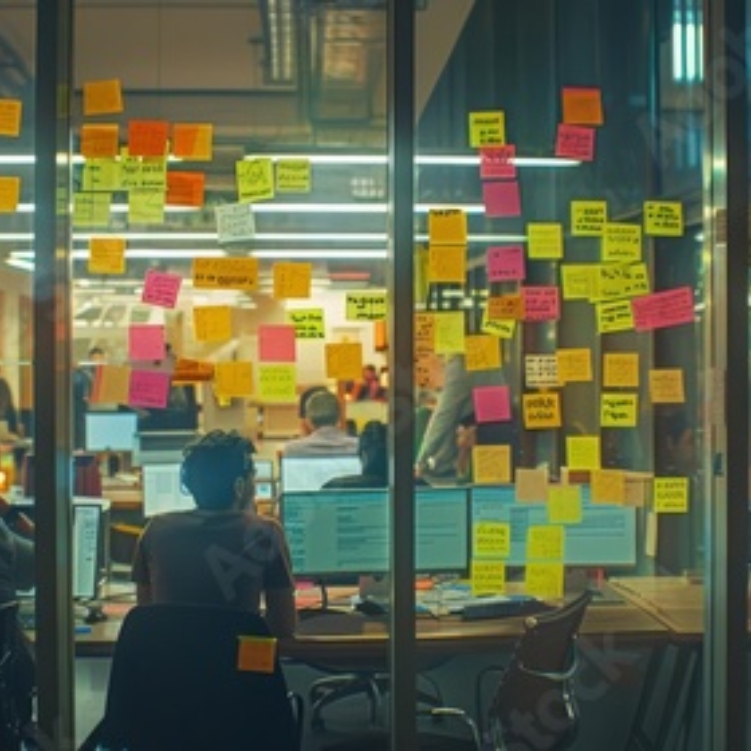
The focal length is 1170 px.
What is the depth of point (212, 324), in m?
3.902
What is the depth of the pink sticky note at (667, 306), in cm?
386.1
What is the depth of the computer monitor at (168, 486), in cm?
454.7
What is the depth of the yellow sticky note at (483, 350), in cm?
392.2
